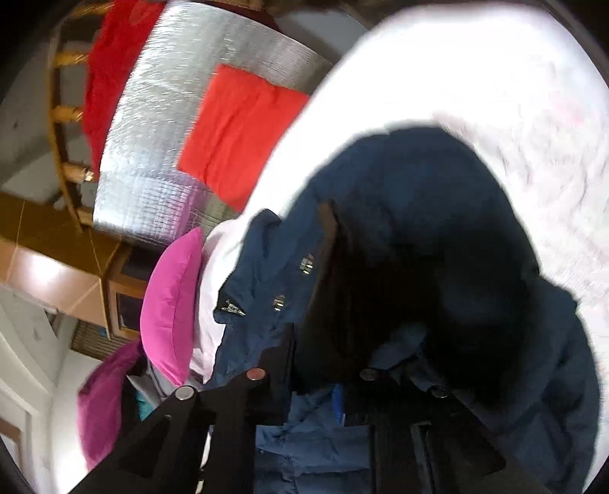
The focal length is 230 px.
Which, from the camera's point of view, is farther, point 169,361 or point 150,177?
point 150,177

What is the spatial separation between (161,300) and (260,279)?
359 millimetres

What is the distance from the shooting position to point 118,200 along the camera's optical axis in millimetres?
680

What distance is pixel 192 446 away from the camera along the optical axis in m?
0.047

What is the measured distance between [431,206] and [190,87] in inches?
32.98

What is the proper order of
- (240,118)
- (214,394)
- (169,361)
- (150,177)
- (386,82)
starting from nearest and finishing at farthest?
1. (214,394)
2. (386,82)
3. (169,361)
4. (240,118)
5. (150,177)

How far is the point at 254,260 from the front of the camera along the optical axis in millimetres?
287

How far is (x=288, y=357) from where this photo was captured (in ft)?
0.283

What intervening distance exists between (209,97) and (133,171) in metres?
0.402

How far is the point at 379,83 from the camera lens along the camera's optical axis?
223mm

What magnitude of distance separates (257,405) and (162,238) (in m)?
1.053

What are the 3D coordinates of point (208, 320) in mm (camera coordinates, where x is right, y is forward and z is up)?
(-256, 548, -133)

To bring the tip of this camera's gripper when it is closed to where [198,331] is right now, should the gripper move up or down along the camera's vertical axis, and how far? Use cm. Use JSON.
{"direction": "down", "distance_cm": 13.8}

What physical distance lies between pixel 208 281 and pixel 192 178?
0.491 m

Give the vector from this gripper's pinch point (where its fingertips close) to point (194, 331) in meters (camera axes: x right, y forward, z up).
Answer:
(-0.314, 0.442, -0.139)

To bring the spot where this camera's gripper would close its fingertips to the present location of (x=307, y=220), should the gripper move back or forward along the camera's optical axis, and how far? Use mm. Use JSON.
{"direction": "forward", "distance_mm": 76}

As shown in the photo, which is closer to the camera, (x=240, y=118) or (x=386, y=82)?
(x=386, y=82)

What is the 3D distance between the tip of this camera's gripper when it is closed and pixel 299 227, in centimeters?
11.4

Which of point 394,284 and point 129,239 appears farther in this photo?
point 129,239

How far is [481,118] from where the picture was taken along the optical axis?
114mm

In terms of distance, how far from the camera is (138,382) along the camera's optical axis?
606 millimetres

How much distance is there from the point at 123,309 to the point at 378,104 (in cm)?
115.6

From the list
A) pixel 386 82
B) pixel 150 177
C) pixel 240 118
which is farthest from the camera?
pixel 150 177

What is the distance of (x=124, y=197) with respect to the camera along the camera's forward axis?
690 mm

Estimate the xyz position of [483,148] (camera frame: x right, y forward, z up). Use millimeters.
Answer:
(125, 115, 86)

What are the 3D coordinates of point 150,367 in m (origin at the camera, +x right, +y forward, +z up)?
(-0.626, 0.708, -0.395)

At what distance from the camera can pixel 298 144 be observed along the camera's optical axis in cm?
38.5
